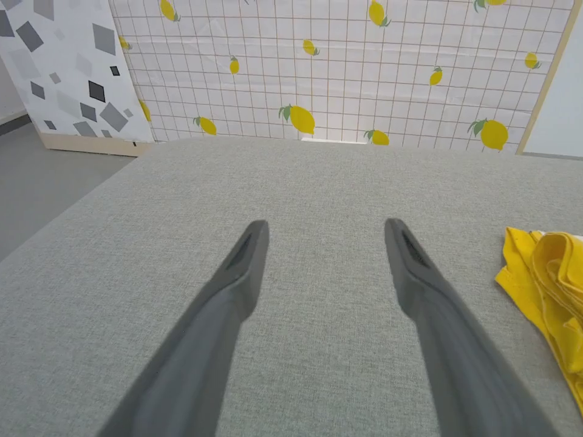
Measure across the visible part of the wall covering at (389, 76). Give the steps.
Real size: about 123.5 cm
Endpoints: (132, 76), (550, 76)
Size in the image = 550 - 132 = 418 px
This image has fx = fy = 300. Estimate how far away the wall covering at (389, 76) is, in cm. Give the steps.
Distance from the camera = focal length * real size / size in the image = 300 * 123.5 / 418 = 88.6 cm
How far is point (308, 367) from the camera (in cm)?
18.7
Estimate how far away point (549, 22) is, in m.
0.695
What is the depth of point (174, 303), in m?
0.223
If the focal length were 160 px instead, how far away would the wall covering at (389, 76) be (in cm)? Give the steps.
Distance from the camera = focal length * real size / size in the image = 160 * 123.5 / 418 = 47.3 cm
